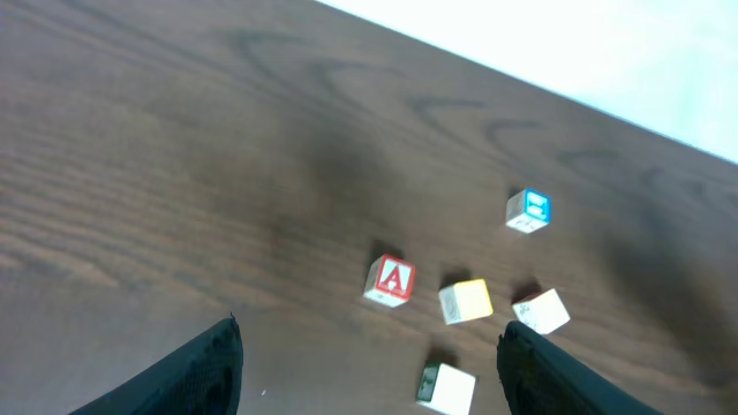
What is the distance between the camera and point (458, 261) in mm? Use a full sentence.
Point (458, 261) lies at roughly 353 mm from the camera.

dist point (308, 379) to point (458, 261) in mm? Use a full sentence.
The real-world distance between point (308, 379) and point (458, 261) is approximately 168 mm.

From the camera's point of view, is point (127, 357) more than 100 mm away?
yes

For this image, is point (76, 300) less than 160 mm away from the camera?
no

